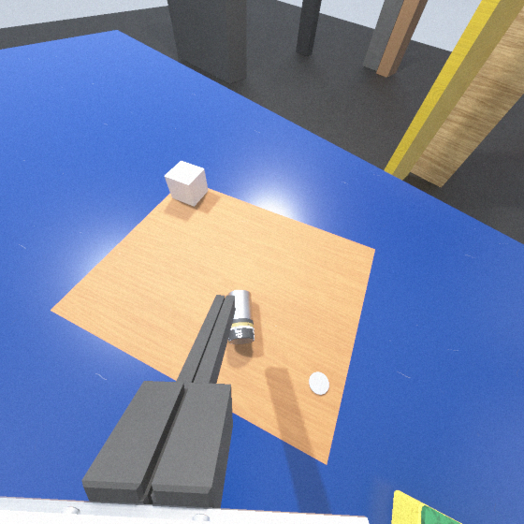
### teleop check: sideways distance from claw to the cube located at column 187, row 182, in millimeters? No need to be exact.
77 millimeters to the left

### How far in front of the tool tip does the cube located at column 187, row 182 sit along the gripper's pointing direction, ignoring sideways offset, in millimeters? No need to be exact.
162 millimeters

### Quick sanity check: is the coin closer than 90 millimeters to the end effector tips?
nope

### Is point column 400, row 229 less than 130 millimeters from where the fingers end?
nope

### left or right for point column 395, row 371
right

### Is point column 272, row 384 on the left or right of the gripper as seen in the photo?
right

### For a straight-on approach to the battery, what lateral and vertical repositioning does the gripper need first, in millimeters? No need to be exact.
8 millimeters to the right and 37 millimeters down

